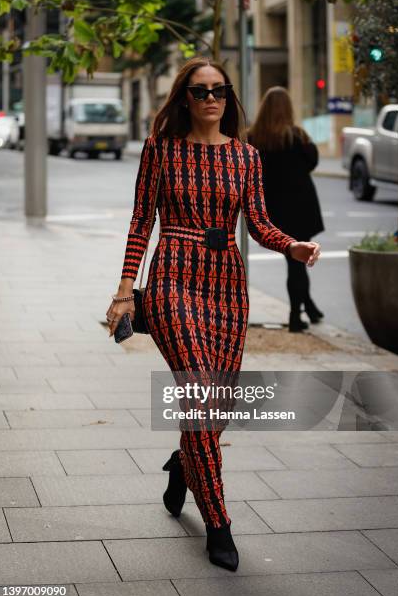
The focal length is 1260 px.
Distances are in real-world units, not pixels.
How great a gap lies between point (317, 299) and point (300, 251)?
7600 millimetres

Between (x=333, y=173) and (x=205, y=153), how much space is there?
28.7 meters

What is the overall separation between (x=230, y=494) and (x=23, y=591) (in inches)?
56.4

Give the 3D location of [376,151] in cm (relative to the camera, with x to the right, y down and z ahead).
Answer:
(328, -271, 2332)

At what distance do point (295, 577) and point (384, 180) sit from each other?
19.5 meters

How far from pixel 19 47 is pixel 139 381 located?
324 cm

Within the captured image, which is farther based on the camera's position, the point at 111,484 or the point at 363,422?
the point at 363,422

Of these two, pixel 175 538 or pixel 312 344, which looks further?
pixel 312 344

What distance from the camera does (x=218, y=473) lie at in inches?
175

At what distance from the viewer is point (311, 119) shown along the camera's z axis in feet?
149

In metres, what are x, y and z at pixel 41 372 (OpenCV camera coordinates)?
(-0.98, 0.46, 7.81)

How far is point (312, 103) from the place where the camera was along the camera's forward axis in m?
45.4

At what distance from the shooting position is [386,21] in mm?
9339

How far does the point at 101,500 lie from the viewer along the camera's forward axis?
506 centimetres

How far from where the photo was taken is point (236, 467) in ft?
18.5

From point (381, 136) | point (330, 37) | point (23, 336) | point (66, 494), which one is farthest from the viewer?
point (330, 37)

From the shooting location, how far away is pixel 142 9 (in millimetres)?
9509

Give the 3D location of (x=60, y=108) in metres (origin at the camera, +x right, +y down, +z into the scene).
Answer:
(-5.03, -6.89, 45.81)

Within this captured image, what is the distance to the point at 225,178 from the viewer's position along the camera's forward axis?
4.52 m

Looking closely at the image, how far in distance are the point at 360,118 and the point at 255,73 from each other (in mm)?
10030

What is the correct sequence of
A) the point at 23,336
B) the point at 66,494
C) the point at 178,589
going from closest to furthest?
1. the point at 178,589
2. the point at 66,494
3. the point at 23,336

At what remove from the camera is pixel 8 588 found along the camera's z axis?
3.98 m

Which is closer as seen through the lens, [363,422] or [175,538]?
[175,538]
